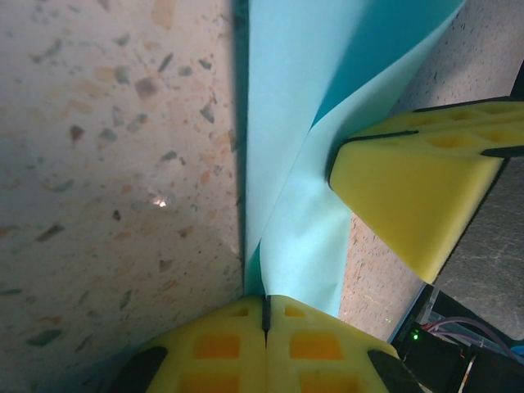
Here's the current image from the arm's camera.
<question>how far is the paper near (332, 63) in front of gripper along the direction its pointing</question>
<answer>Roughly 1.7 cm.</answer>
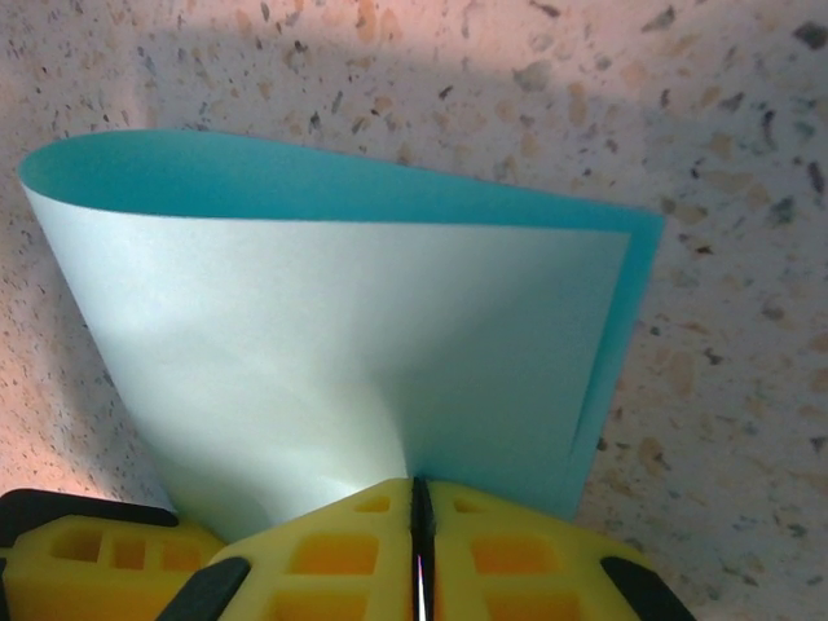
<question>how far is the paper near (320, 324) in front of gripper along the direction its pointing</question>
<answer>Roughly 0.7 cm.</answer>
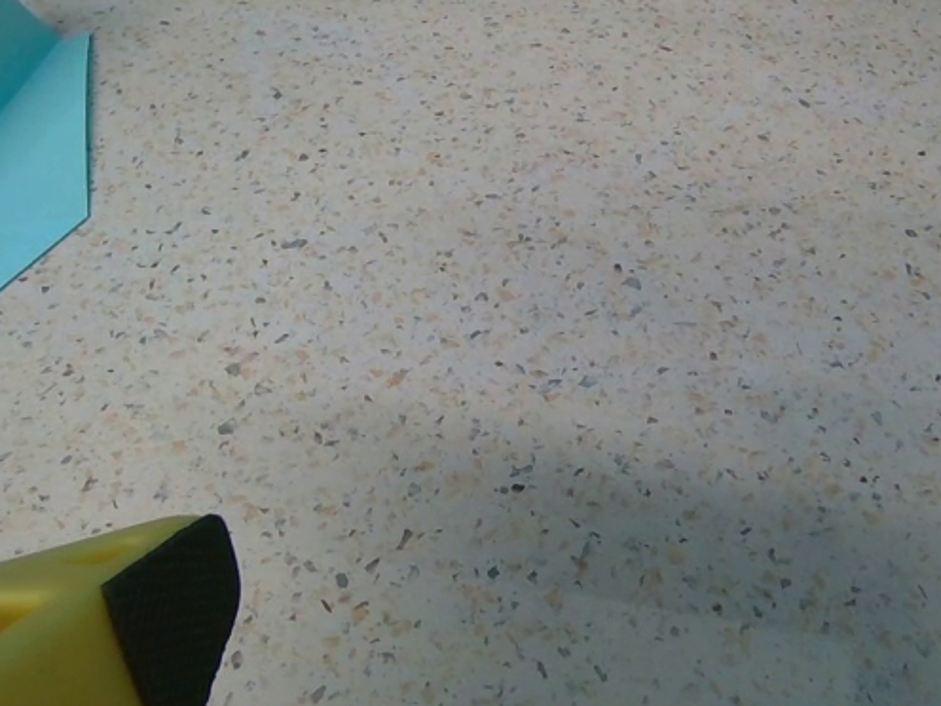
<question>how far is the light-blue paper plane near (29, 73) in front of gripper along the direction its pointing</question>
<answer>Roughly 20.4 cm.</answer>
